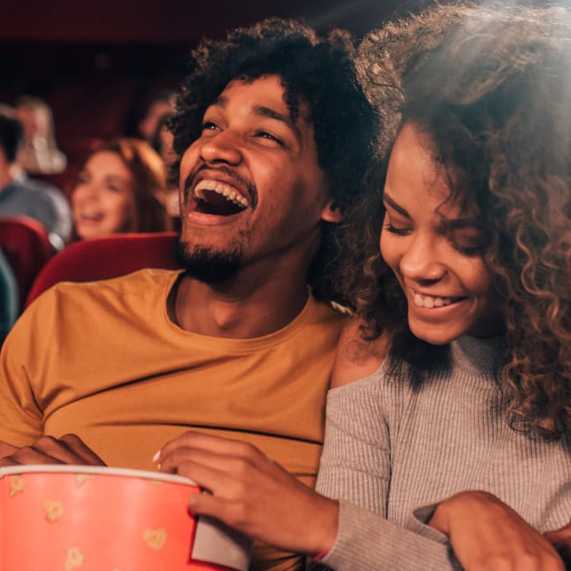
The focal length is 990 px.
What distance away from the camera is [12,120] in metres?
4.13

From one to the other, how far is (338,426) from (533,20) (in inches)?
18.4

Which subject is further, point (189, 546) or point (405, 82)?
point (405, 82)

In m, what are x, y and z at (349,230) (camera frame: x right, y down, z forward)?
(0.08, -0.06, 1.15)

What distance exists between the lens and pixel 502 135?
0.92 meters

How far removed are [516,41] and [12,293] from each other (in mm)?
1597

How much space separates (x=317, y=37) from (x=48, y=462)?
864mm

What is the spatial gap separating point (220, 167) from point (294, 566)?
51cm

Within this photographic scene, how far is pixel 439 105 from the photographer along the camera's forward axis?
0.95 m

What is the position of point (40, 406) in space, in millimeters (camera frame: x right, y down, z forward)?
(-297, 146, 1218)

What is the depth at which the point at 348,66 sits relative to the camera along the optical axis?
1433 millimetres

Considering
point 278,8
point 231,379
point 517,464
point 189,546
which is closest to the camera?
point 189,546

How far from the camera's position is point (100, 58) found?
9.10m

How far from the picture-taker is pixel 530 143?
91 centimetres

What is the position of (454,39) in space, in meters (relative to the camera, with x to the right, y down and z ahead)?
(0.17, -0.25, 1.01)

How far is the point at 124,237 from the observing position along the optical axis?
149 cm

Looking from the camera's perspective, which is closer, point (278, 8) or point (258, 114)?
point (258, 114)

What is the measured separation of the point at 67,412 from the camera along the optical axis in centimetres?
118

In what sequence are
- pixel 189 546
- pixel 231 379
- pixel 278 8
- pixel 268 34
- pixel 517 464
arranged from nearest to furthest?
pixel 189 546 < pixel 517 464 < pixel 231 379 < pixel 268 34 < pixel 278 8

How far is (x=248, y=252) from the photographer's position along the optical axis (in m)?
1.29

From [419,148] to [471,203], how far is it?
0.24ft

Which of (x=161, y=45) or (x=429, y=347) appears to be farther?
(x=161, y=45)

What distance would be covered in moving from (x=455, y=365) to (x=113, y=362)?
1.39ft
